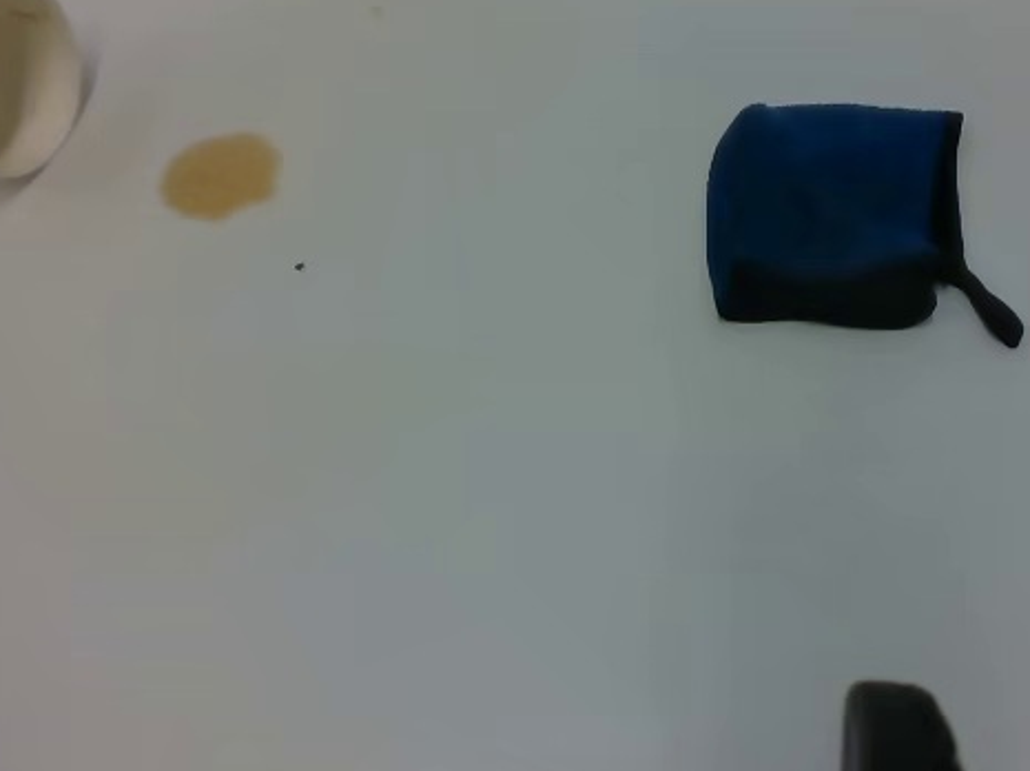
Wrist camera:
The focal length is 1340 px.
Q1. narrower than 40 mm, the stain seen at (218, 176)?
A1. No.

